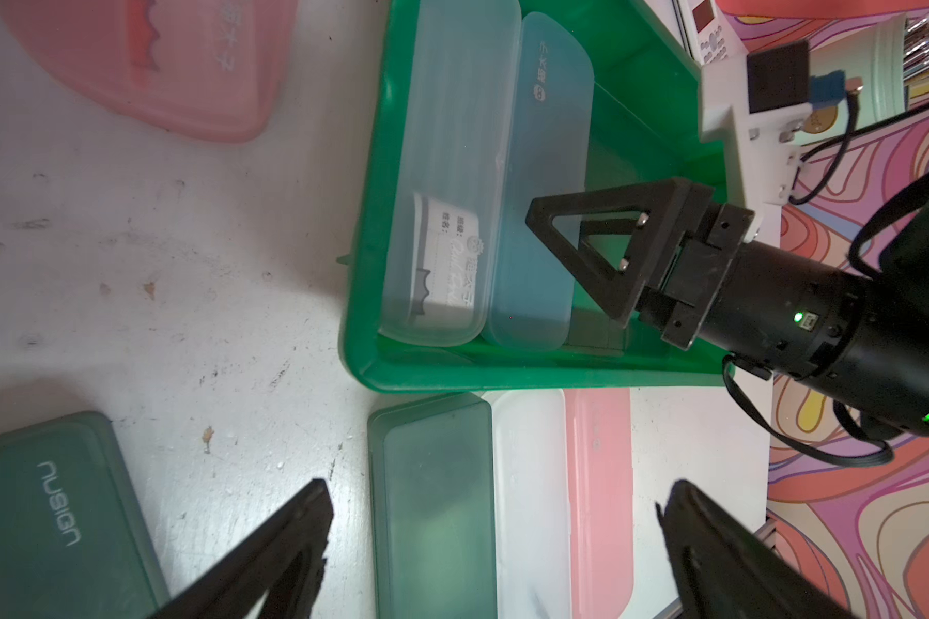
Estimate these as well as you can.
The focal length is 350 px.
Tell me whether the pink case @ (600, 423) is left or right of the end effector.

Right.

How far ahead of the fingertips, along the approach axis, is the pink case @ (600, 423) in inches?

6.1 in.

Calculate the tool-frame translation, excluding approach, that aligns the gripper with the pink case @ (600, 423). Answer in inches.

Right 3.4 in, then down 5.0 in.

